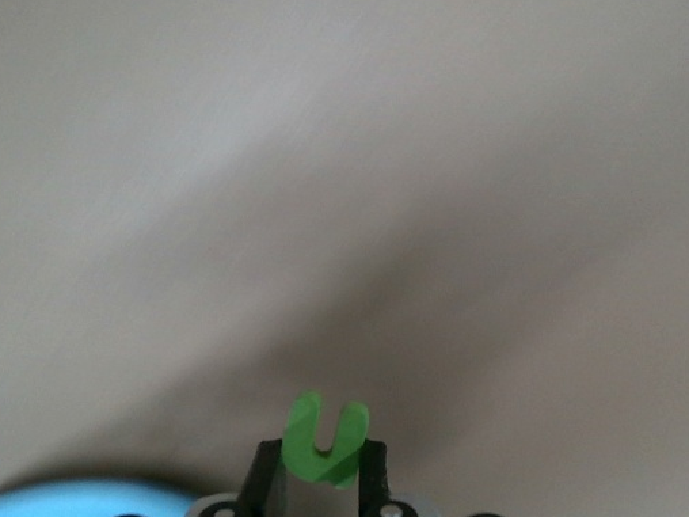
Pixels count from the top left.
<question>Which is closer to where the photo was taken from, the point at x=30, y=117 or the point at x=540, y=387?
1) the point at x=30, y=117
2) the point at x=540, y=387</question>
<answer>1</answer>
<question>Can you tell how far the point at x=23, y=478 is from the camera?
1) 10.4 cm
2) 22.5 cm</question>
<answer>2</answer>
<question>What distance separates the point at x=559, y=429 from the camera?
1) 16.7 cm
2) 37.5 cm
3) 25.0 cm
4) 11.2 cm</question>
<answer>3</answer>
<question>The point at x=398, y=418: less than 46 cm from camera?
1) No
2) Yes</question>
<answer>2</answer>
